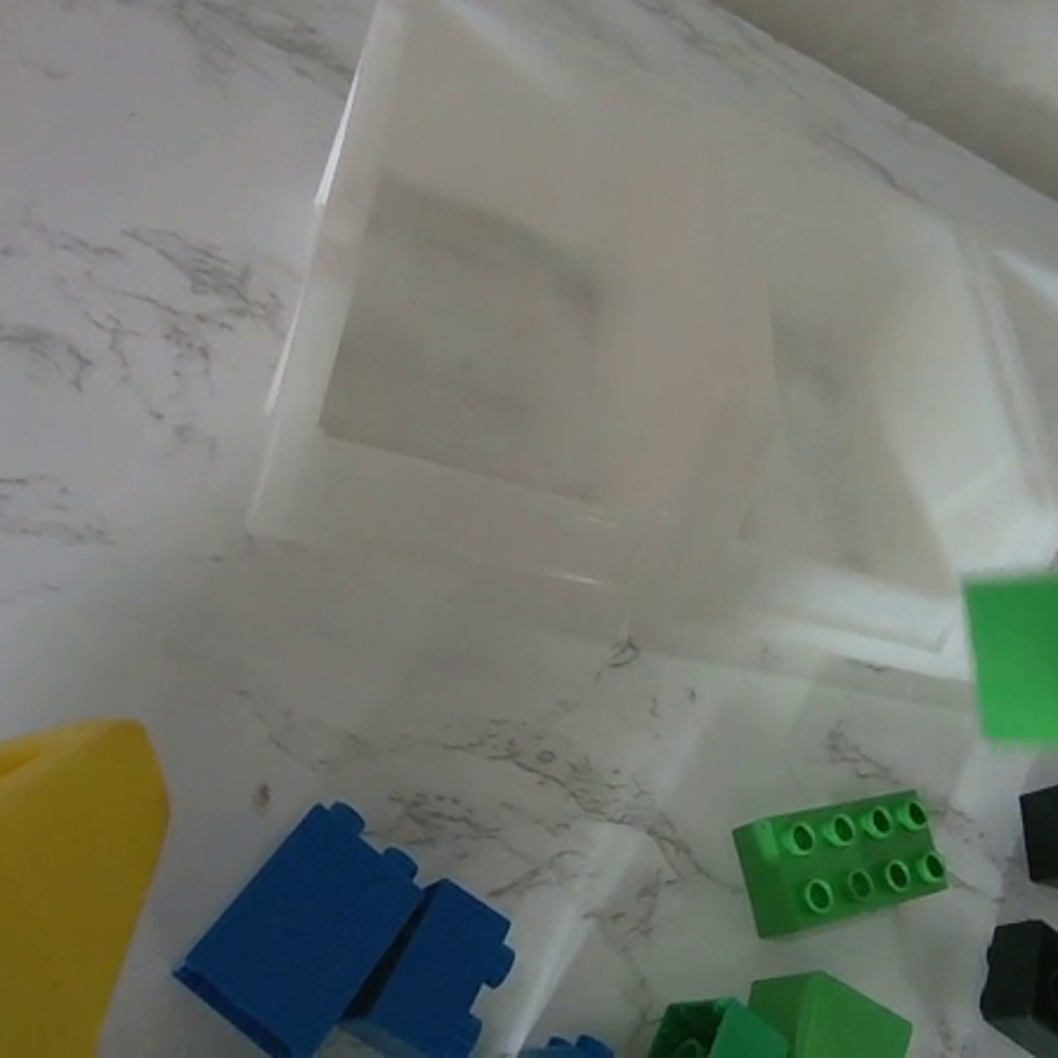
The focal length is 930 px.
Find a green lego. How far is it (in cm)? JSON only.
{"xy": [721, 1016], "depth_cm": 22.9}
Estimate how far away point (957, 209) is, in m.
0.569
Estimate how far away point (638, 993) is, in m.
0.247
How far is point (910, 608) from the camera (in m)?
0.304
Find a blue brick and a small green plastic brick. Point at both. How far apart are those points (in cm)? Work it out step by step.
Blue brick: at (296, 945), depth ≈ 18.7 cm
Small green plastic brick: at (820, 867), depth ≈ 27.0 cm
Gap across the image ≈ 12.7 cm
Depth gap = 27.0 − 18.7 = 8.3 cm
Straight-line distance = √(gap across the image² + depth gap²) = √(12.7² + 8.3²) = 15.2 cm
